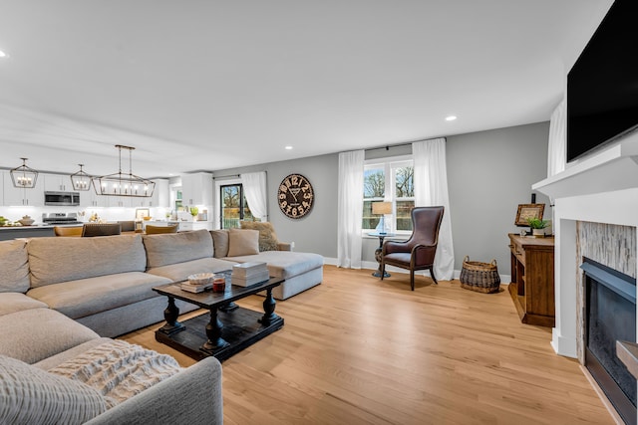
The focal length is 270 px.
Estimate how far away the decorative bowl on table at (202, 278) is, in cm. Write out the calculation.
Endpoints: (187, 278), (213, 278)
Real span: about 21.6 cm
Span in pixels = 213 - 187 = 26 px
Depth = focal length * real span / span in pixels = 270 * 21.6 / 26 = 224.3 cm
